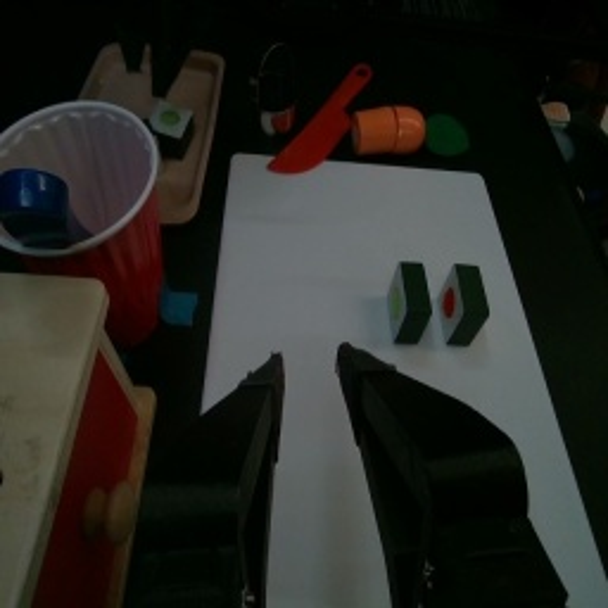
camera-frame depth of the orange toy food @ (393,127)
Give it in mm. 347
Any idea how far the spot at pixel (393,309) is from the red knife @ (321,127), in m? 0.181
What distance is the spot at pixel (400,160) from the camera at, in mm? 365
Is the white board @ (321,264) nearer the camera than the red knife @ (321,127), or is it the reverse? white board
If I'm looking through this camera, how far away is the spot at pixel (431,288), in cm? 29.7
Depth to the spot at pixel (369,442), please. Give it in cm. 11.8
